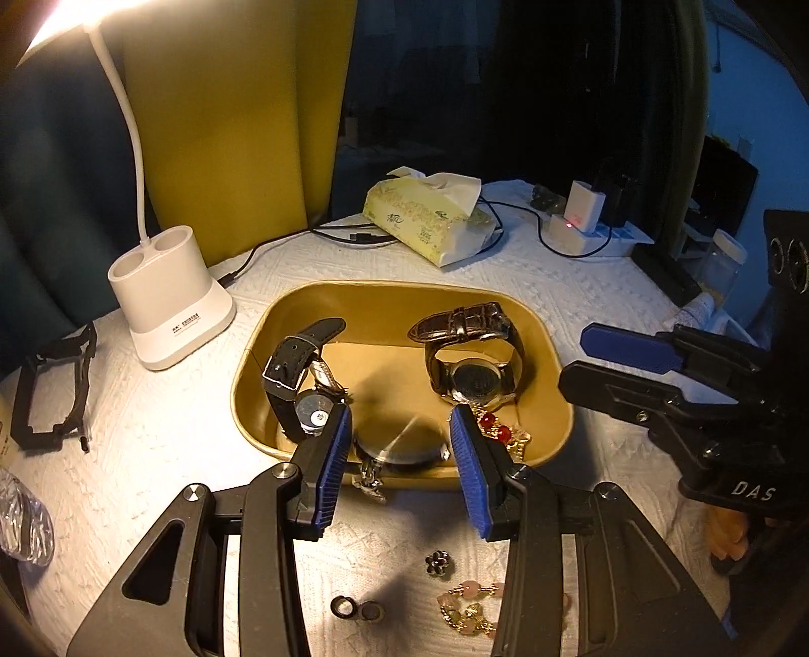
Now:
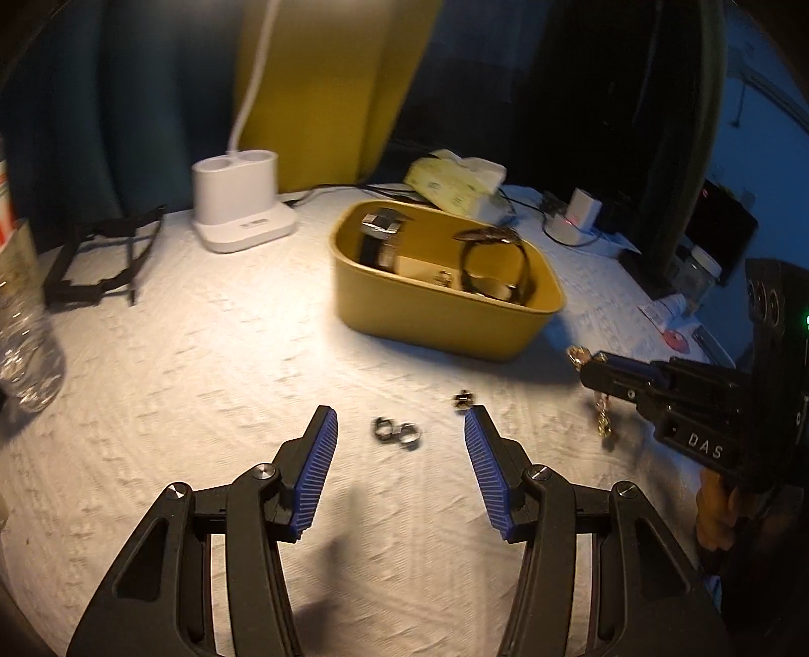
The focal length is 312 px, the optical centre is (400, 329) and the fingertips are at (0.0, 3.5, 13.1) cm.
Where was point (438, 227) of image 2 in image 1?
[394, 300]
